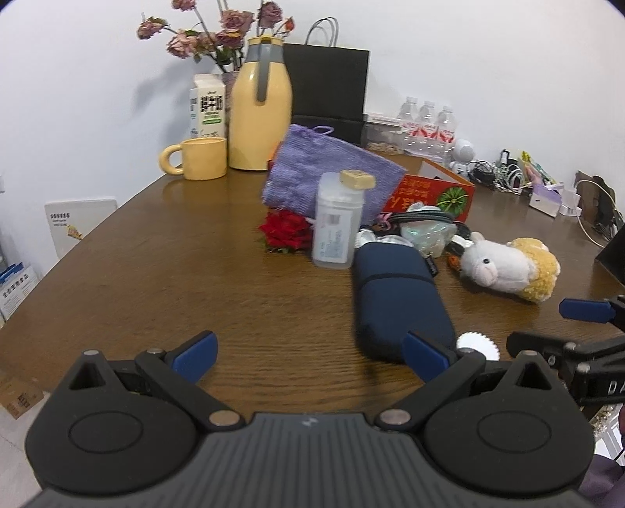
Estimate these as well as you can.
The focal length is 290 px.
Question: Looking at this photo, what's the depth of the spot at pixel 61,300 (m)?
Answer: Around 0.202 m.

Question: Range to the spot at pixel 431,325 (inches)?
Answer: 7.4 in.

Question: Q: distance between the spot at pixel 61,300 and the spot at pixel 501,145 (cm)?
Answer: Looks like 120.4 cm.

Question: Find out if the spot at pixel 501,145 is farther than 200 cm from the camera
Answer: No.

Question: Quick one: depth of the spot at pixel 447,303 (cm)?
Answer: Maybe 25.3 cm.

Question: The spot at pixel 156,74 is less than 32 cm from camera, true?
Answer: No.

